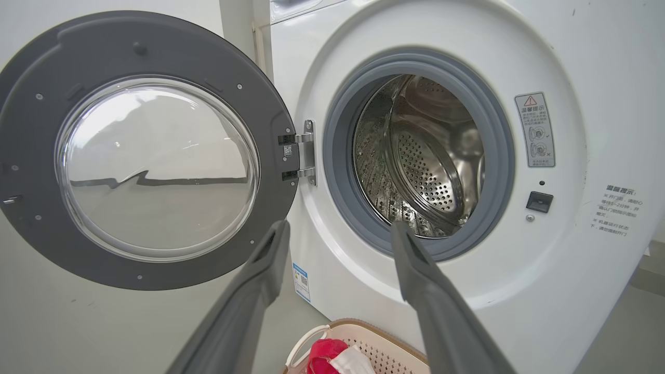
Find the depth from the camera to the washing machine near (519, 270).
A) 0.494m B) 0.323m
B

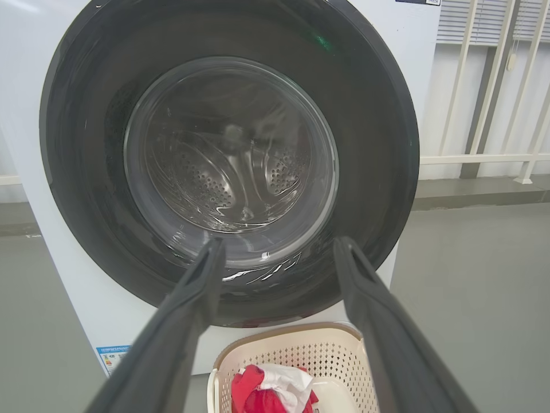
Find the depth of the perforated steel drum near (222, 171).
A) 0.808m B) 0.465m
B

